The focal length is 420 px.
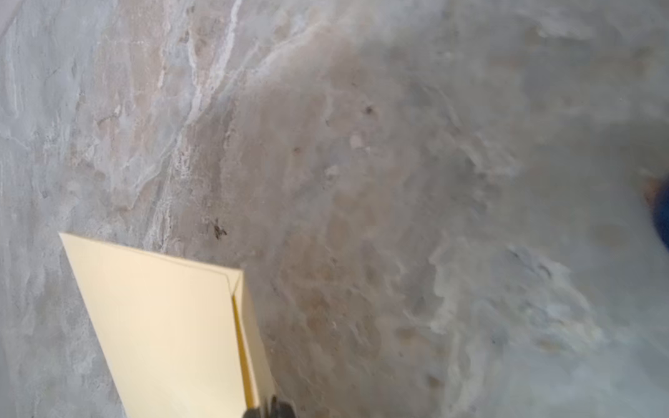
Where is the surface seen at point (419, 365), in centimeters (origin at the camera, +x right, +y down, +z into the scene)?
(2.9, 5.4, 16.4)

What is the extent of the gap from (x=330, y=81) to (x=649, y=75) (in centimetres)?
10.3

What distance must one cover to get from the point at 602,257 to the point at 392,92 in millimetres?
83

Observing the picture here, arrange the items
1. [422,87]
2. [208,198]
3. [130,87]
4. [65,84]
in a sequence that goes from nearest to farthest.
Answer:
1. [422,87]
2. [208,198]
3. [130,87]
4. [65,84]

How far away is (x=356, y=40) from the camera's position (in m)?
0.17

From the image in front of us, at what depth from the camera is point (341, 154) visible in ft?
0.59

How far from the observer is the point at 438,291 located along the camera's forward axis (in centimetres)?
16.0

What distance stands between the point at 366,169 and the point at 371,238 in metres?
0.03

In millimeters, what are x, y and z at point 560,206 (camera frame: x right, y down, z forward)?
(66, -1, 139)

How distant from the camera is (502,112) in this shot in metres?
0.15

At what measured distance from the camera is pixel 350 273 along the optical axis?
17.8 cm

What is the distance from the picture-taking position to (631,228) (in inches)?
5.15

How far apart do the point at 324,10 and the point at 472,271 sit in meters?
0.12

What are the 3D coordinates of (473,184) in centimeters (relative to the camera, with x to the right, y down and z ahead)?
(4.6, -0.8, 15.2)

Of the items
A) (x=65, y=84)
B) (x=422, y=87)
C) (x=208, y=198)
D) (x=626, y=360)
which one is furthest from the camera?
(x=65, y=84)

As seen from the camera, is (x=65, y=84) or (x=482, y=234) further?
(x=65, y=84)

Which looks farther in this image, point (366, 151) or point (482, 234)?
point (366, 151)

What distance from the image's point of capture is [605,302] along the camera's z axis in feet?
0.44

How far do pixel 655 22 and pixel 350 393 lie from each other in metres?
0.15

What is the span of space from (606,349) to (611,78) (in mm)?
72

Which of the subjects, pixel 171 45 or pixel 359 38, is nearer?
pixel 359 38

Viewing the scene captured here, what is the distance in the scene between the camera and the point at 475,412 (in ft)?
0.51

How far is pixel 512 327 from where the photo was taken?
0.483ft
